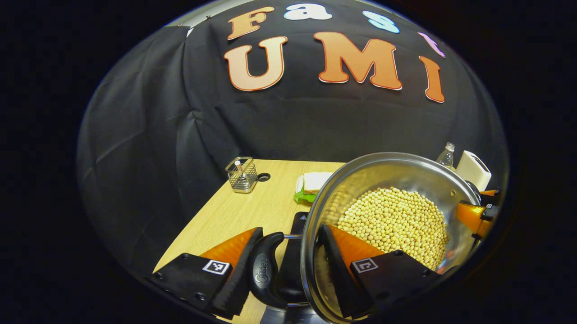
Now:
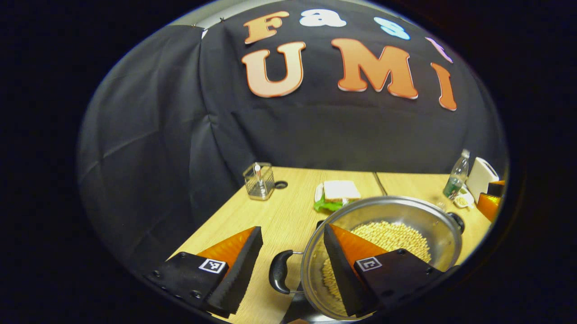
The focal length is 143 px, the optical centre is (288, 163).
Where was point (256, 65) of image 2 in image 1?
[238, 60]
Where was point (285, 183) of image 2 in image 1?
[267, 175]
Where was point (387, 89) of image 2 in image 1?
[370, 80]
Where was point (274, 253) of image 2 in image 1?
hidden
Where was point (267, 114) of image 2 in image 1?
[249, 108]
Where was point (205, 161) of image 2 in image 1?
[191, 157]
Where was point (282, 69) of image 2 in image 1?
[264, 64]
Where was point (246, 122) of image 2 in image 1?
[229, 116]
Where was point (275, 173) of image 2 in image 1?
[257, 166]
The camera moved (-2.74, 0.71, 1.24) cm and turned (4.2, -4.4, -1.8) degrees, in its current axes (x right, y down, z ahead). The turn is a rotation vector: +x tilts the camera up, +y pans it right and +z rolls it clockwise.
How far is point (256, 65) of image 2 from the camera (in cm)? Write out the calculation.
Match in image 1: (238, 60)
Lens distortion: too large to triangulate
Estimated depth ≈ 50.0 cm
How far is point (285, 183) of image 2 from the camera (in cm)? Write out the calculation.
Match in image 1: (267, 175)
Lens distortion: small
Corrected for the turn = (267, 175) rotated by (-4.2, 4.4, 1.8) degrees = (277, 185)
Shift in x = 277 - 285 = -8 px, too small to triangulate
Estimated depth ≈ 51.6 cm
